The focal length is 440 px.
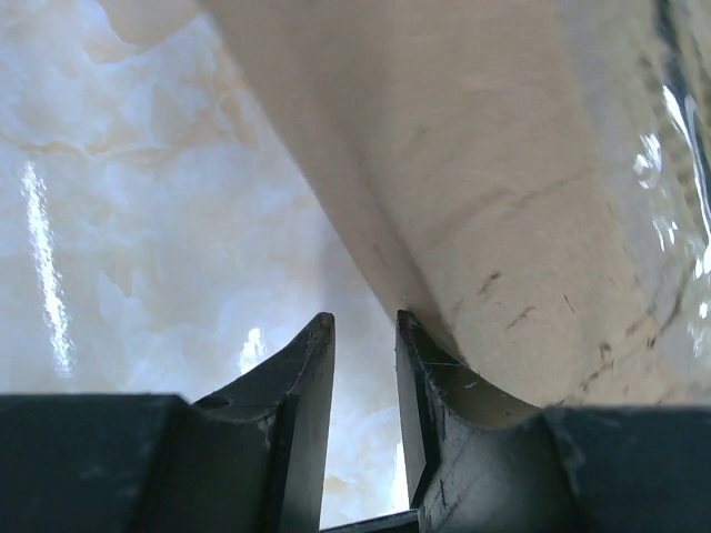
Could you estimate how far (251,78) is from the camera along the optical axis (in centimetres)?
17.1

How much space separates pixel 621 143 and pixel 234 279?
0.196 m

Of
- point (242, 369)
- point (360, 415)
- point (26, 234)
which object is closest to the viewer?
point (26, 234)

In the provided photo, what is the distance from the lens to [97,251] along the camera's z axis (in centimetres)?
16.8

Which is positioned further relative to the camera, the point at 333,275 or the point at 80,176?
the point at 333,275

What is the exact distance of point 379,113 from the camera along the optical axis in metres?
0.183

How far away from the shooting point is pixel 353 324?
20.6 cm

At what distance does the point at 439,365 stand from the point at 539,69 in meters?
0.162

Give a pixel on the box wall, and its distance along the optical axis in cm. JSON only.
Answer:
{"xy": [500, 167], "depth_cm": 19.8}

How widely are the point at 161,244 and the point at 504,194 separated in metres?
0.151

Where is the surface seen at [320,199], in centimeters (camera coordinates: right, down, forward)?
(-1.8, -2.9, 18.8)

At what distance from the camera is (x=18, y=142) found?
0.154 meters

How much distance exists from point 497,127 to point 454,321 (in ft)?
0.296

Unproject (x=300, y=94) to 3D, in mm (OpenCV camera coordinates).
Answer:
(-25, -70, 177)

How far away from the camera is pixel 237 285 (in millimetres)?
186

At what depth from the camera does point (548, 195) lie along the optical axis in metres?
0.206

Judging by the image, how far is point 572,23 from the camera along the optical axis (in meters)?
0.193

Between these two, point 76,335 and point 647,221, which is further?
point 647,221
